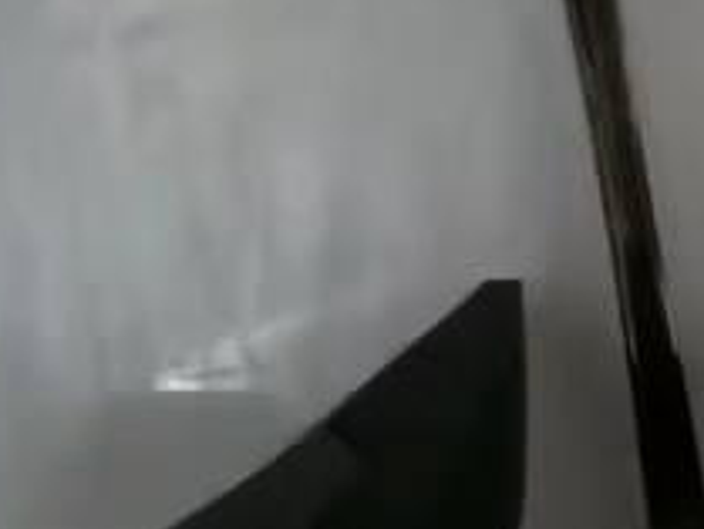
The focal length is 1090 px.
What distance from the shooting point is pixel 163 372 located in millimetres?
130

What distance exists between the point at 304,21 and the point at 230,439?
0.158 ft

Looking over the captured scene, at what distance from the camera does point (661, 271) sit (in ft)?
0.394

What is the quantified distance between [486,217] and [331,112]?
0.022 metres

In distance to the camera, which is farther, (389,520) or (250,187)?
(250,187)

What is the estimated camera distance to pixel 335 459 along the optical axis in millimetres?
72

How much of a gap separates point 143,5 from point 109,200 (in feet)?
0.076

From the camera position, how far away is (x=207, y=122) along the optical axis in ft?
0.427

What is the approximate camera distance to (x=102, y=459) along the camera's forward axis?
131 millimetres

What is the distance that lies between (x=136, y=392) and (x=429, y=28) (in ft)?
0.173

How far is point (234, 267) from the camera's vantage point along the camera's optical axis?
129 millimetres

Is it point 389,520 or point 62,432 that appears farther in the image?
point 62,432

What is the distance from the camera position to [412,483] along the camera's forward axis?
0.224ft

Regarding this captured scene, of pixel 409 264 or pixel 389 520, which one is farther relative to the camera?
pixel 409 264

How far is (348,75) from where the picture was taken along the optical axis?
5.01 inches

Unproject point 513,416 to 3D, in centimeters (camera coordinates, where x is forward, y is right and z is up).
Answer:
(9.1, 1.3, -1.2)

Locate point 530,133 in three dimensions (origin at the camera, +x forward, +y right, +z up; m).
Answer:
(0.124, 0.021, 0.015)

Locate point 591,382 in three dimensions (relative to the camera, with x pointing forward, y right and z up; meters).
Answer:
(0.121, 0.027, -0.013)

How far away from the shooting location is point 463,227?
12.5cm

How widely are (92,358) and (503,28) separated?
60 millimetres

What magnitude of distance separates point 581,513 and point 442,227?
0.115ft
